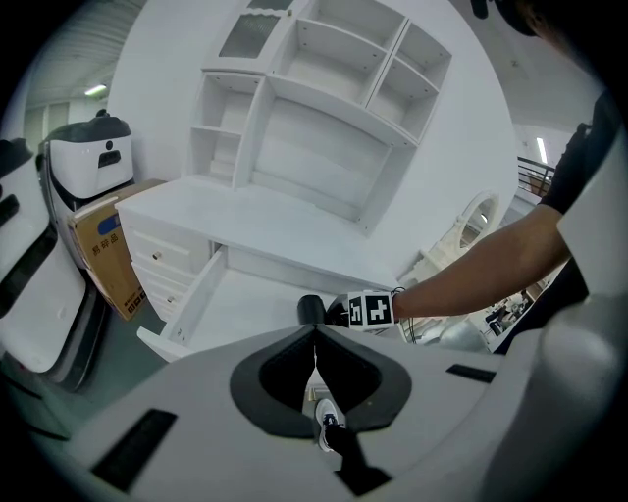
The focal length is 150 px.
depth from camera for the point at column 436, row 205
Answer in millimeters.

Approx. 906 millimeters

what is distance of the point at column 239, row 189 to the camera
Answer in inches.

Approx. 25.1 inches

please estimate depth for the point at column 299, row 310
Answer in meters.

Approx. 0.369 meters

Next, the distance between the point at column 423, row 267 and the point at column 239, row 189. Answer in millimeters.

Approx. 1426 millimeters

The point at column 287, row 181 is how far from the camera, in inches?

Approx. 31.7 inches

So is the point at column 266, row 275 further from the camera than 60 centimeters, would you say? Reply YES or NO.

NO

